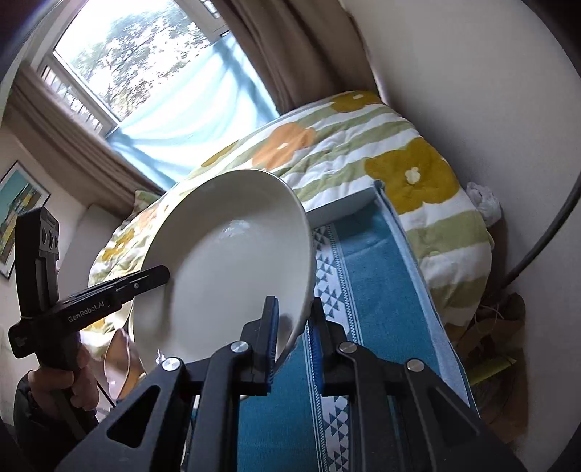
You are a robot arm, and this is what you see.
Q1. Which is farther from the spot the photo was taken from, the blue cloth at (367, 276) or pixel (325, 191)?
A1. Pixel (325, 191).

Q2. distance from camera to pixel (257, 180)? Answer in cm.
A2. 17 centimetres.

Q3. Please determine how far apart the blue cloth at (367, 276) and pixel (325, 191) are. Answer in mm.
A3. 450 millimetres.

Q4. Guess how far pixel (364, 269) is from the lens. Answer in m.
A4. 0.29 metres.

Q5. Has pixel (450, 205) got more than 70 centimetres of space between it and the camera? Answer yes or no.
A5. No.

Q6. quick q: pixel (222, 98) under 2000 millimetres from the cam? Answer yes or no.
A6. Yes.

